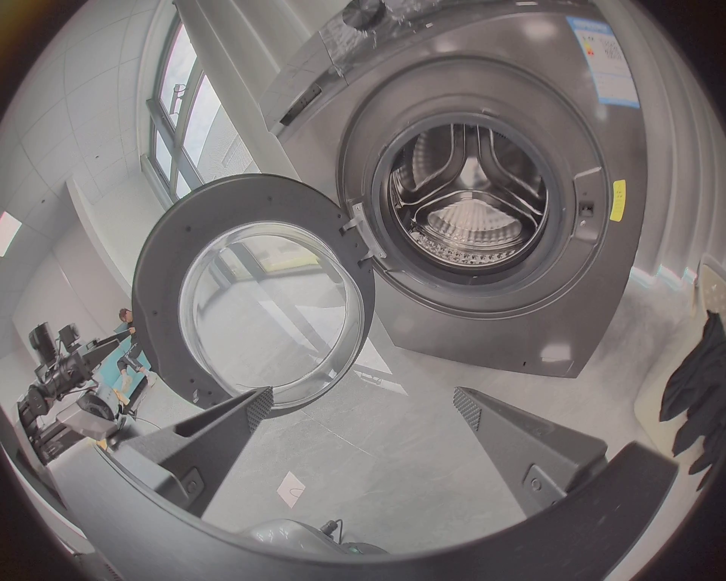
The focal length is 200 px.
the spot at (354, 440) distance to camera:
510 millimetres
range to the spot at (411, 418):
499 millimetres
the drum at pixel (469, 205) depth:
504 millimetres
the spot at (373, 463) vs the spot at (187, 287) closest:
The spot at (187, 287)
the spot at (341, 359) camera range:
407 millimetres
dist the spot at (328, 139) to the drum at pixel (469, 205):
430 millimetres
